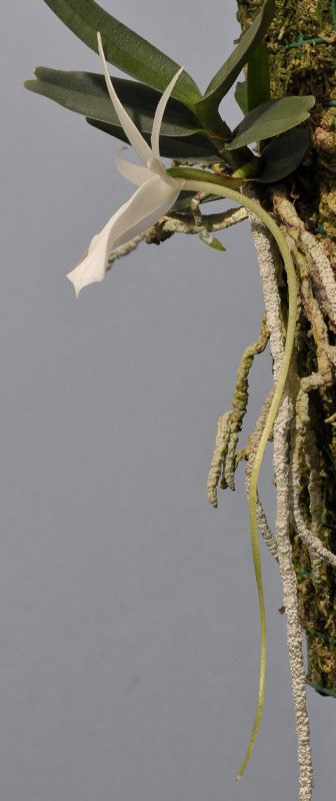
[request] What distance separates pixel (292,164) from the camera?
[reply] approximately 26.6 centimeters
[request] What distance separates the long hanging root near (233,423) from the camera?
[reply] approximately 28.8 centimeters
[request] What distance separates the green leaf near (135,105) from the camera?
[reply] approximately 27.6 centimeters
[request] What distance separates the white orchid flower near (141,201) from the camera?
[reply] approximately 24.9 centimeters
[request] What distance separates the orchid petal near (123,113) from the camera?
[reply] approximately 24.4 centimeters
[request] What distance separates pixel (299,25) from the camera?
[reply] approximately 27.1 centimeters
